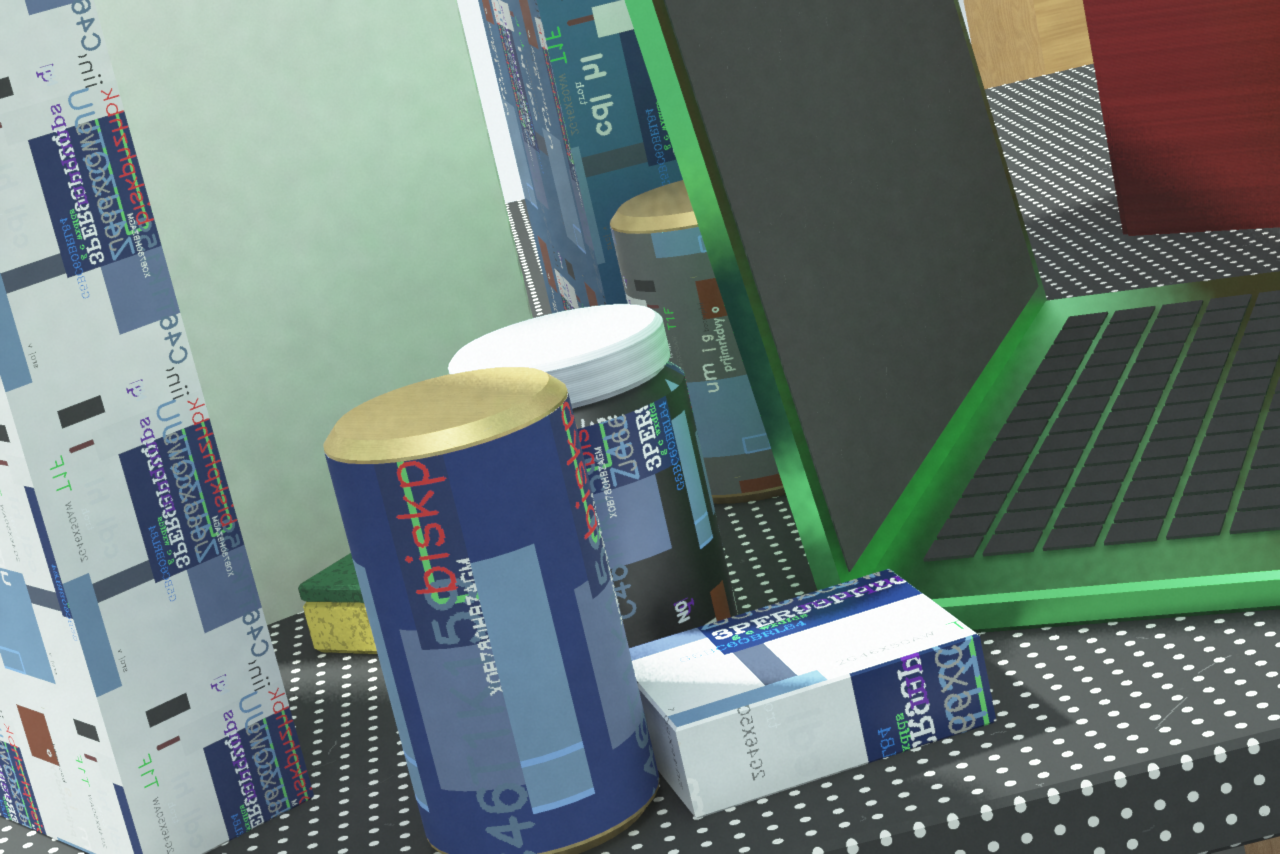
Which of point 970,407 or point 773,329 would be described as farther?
point 970,407

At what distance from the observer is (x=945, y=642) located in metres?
0.70

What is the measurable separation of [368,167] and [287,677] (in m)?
0.19

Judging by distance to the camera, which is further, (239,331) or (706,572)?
(239,331)

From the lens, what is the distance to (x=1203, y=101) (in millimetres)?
1153

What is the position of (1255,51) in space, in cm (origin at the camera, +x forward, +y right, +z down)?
(113.1, 27.0, -16.5)

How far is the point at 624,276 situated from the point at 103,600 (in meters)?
0.29

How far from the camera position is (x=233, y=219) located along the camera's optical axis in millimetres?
901

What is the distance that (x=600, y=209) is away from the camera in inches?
39.79

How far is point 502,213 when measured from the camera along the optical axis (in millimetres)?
951

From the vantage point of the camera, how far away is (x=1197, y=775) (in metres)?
0.66

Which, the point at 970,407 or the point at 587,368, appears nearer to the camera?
the point at 587,368

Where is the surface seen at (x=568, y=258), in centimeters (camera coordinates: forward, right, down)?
(109.9, -3.1, -7.2)

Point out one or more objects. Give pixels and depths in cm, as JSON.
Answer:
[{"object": "laptop", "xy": [958, 334], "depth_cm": 94.5}]

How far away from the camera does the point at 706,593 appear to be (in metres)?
0.78

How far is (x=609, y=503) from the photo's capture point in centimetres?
75.4

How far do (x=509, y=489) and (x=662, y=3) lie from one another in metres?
0.17

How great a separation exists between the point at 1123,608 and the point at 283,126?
0.35 m
